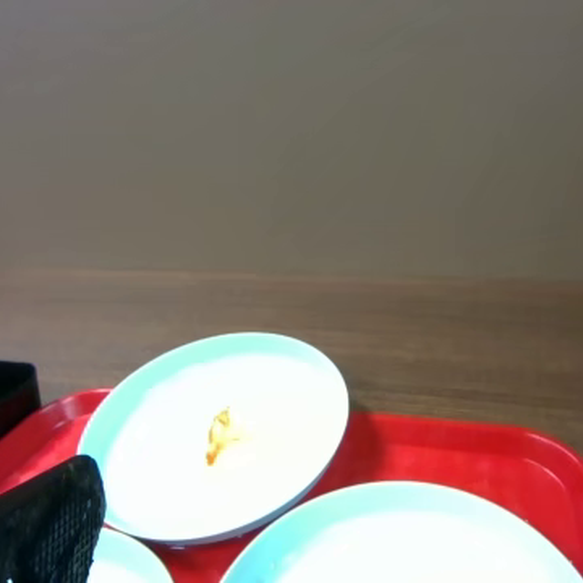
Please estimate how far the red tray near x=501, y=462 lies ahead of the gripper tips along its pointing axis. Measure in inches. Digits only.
7.7
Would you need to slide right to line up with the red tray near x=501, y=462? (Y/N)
Y.
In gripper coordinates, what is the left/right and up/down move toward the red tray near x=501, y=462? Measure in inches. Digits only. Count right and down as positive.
(3.7, 6.9)
